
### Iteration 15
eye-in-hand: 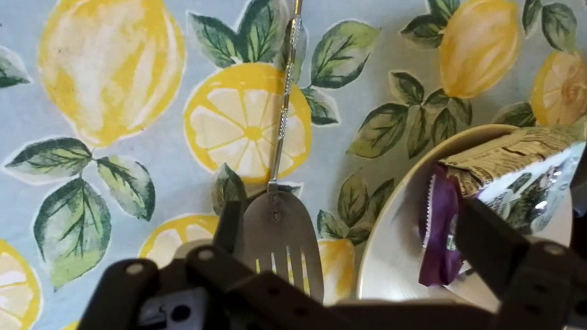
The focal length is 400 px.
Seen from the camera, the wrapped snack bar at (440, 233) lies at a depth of 10.0 in.
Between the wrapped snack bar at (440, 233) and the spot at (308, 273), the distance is 3.5 in.
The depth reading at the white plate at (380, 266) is 11.2 in.
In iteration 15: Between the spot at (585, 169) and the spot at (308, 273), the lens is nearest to the spot at (308, 273).
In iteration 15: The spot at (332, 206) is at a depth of 11.0 in.

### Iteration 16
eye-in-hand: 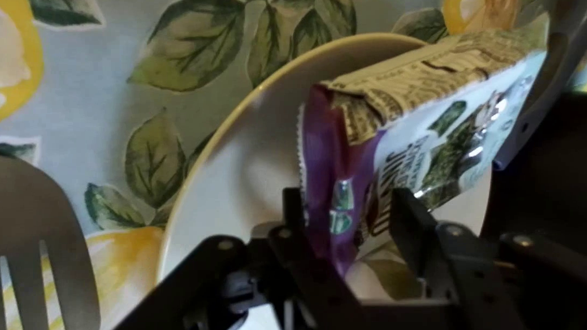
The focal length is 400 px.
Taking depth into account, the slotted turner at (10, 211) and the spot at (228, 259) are 3.3 in apart.
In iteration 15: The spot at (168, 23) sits 8.1 in from the camera.

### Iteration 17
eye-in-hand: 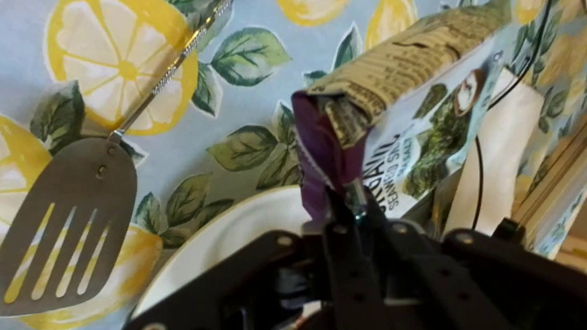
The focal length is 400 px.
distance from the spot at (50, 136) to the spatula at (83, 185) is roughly 1.1 in
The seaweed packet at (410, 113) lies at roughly 5.8 in from the camera.
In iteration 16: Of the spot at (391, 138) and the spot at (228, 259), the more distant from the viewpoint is the spot at (391, 138).
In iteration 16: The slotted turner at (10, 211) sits 5.3 in from the camera.
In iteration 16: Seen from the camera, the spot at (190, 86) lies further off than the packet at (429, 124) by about 1.0 in.
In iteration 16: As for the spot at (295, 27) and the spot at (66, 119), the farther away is the spot at (295, 27).
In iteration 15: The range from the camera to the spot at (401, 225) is 11.4 in.
